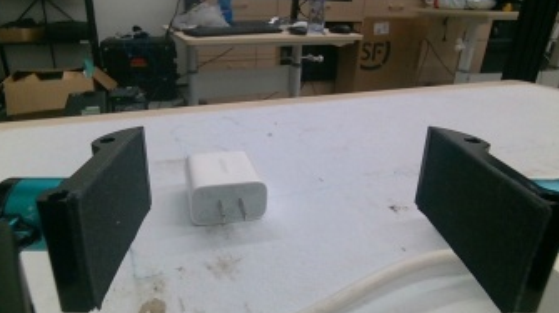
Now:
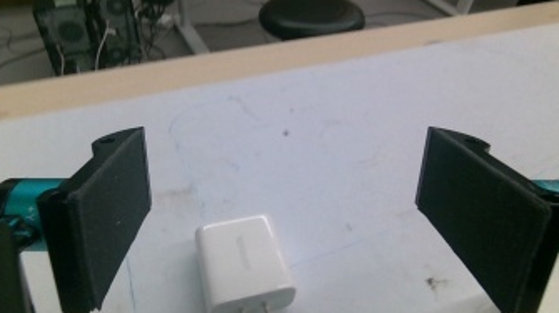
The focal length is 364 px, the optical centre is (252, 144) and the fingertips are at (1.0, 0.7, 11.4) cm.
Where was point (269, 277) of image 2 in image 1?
[244, 177]
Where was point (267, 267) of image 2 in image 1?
[243, 173]
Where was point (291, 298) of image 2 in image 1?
[264, 203]
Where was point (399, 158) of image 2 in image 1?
[368, 146]
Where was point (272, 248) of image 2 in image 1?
[247, 165]
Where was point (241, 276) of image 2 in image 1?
[220, 176]
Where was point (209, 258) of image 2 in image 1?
[194, 170]
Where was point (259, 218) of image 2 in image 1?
[239, 153]
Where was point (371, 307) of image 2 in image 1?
[338, 219]
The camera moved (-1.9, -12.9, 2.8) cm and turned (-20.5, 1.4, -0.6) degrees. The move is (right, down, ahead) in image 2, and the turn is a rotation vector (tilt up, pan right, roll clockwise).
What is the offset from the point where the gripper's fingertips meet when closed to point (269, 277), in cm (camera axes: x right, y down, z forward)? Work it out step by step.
Same point in image 1: (244, 177)
Lens distortion: small
With the camera's turn undone = (244, 177) rotated by (20.5, -1.4, 0.6) degrees = (235, 44)
Disparity in y = 44 − 277 = -233 px
Pixels from centre = 44 − 144 = -100 px
Depth = (focal length × move down − pixels from centre × move ahead) ÷ disparity = (364 × (-12.9) − (-100) × 2.8) ÷ (-233) = (-4695.6 − (-280)) ÷ (-233) = -4415.6 ÷ (-233) = 19.0 cm
Right of the camera = (x − centre x) × depth ÷ focal length = (269 − 252) × 19.0 ÷ 364 = 0.9 cm
Down from the camera = (y − centre y) × depth ÷ focal length = (277 − 144) × 19.0 ÷ 364 = 6.9 cm
From the fingertips = (right, down, depth) − fingertips = (0.9, 6.9, 19.0) − (1.0, 0.7, 11.4) = (-0.1, 6.2, 7.6) cm
Between the fingers? no
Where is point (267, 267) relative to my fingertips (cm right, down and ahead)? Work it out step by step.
Same point in image 1: (243, 173)
Lens distortion: small
With the camera's turn undone = (243, 173) rotated by (20.5, -1.4, 0.6) degrees = (234, 40)
Disparity in y = 40 − 267 = -227 px
Pixels from centre = 40 − 144 = -104 px
Depth = (focal length × move down − pixels from centre × move ahead) ÷ disparity = (364 × (-12.9) − (-104) × 2.8) ÷ (-227) = (-4695.6 − (-291.2)) ÷ (-227) = -4404.4 ÷ (-227) = 19.4 cm
Right of the camera = (x − centre x) × depth ÷ focal length = (267 − 252) × 19.4 ÷ 364 = 0.8 cm
Down from the camera = (y − centre y) × depth ÷ focal length = (267 − 144) × 19.4 ÷ 364 = 6.6 cm
From the fingertips = (right, down, depth) − fingertips = (0.8, 6.6, 19.4) − (1.0, 0.7, 11.4) = (-0.2, 5.9, 8.0) cm
Between the fingers? no
